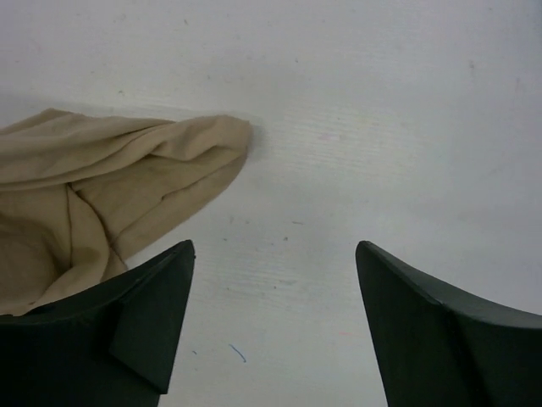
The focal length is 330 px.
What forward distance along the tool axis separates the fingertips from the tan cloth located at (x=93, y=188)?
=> 124 millimeters
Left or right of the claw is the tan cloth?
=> left
